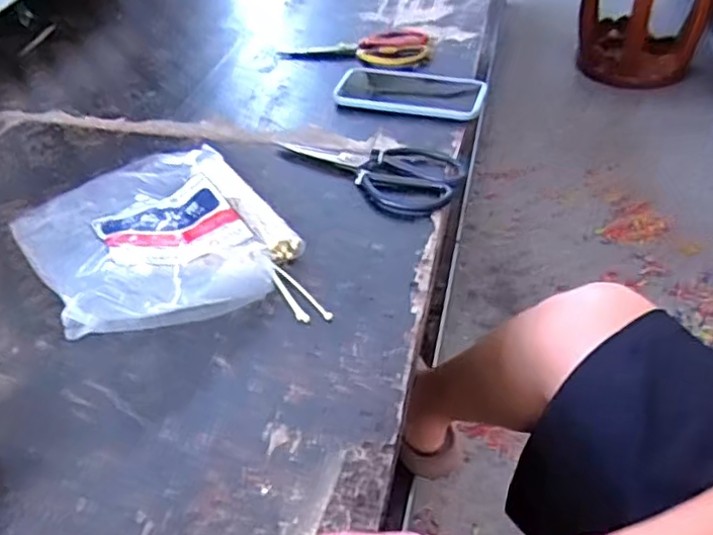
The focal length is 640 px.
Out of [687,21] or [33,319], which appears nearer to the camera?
[33,319]

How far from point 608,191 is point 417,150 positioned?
0.948 m

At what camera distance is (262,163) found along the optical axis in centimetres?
66.1

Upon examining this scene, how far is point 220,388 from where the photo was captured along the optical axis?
18.21 inches

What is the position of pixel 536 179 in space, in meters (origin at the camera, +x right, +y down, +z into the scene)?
(0.421, -0.206, 1.495)

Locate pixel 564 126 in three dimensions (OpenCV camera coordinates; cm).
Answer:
(53.2, -35.9, 163.1)

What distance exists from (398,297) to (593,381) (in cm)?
15.7

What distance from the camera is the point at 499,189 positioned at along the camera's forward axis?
1468mm

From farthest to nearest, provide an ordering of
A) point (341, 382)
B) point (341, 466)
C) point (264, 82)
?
point (264, 82) > point (341, 382) > point (341, 466)

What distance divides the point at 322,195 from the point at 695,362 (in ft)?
1.143

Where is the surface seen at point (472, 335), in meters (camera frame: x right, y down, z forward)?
(0.216, 0.125, 1.186)

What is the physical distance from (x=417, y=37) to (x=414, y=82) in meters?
0.116

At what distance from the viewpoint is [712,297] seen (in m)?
1.212

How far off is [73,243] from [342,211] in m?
0.237

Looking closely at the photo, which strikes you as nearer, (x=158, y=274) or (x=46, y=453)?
(x=46, y=453)

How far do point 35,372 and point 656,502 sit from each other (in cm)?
45.1

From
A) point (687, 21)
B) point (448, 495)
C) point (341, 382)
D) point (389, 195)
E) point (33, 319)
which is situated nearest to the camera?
point (341, 382)

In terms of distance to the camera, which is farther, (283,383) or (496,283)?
(496,283)

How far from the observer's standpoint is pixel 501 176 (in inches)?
58.81

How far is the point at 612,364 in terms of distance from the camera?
1.485 feet

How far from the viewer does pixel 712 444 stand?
16.19 inches

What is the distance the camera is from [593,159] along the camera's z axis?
1562 mm

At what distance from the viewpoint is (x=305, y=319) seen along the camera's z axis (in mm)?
504
